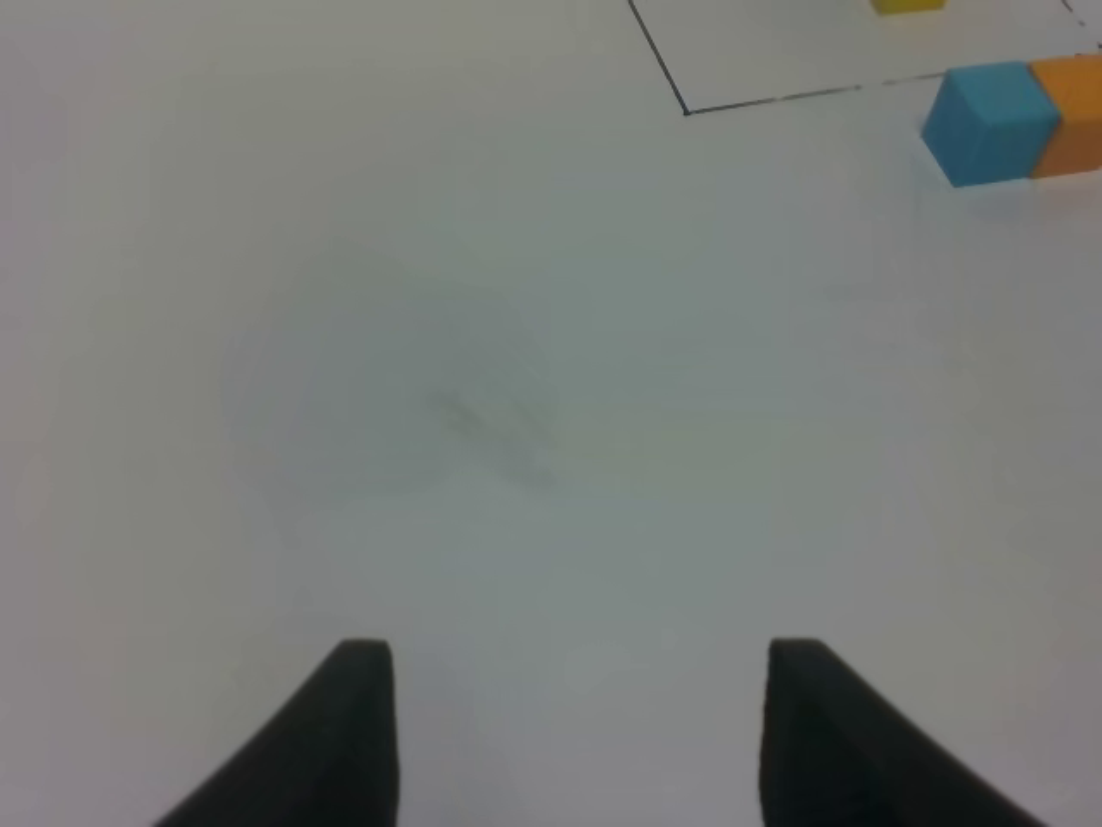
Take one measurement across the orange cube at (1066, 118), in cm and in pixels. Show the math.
True size ~ 5.4 cm
Endpoints: (1066, 57), (1066, 173)
Size in the image = 173 - 57 = 116 px
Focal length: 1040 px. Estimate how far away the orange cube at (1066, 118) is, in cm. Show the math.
Depth = focal length * true size / size in the image = 1040 * 5.4 / 116 = 48.4 cm
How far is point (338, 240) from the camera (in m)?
0.478
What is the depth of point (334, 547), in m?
0.392
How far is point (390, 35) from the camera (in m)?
0.560
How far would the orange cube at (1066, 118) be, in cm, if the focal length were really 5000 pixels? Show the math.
Depth = focal length * true size / size in the image = 5000 * 5.4 / 116 = 232.8 cm
